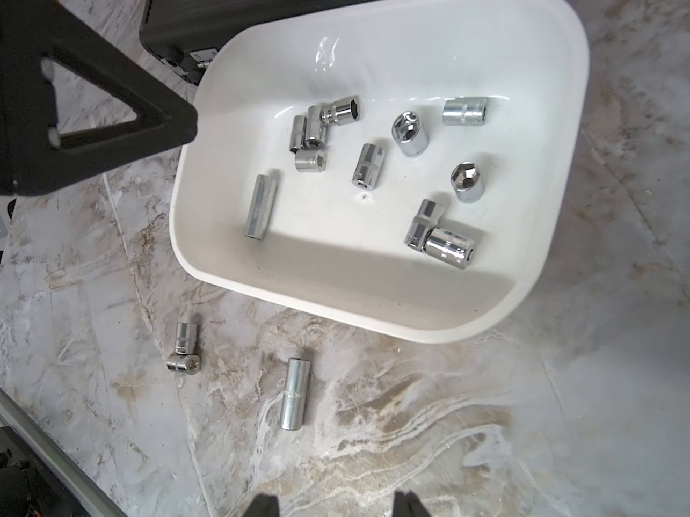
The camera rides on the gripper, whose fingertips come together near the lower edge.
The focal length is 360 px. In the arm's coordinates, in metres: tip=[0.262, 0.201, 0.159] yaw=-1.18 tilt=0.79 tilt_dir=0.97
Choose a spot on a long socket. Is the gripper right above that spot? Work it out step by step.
Long socket: at (294, 392)
Spot straight below the gripper: (454, 433)
Gap right in the picture ≈ -0.109 m
Gap up in the picture ≈ 0.020 m
Picture right, in the arm's axes = (cos(yaw), sin(yaw)) = (cos(-1.18), sin(-1.18)) = (0.381, -0.925)
Picture up, in the arm's axes = (-sin(yaw), cos(yaw)) = (0.925, 0.381)
Move = gap right · picture right + gap up · picture up = -0.109 · (0.381, -0.925) + 0.020 · (0.925, 0.381) = (-0.023, 0.108) m
Target = tip + move = (0.262, 0.201) + (-0.023, 0.108) = (0.239, 0.309) m
Distance to move = √((-0.023)² + 0.108²) = 0.110 m
Lined up (within 0.02 m)? 0.110 ≥ 0.02, so no
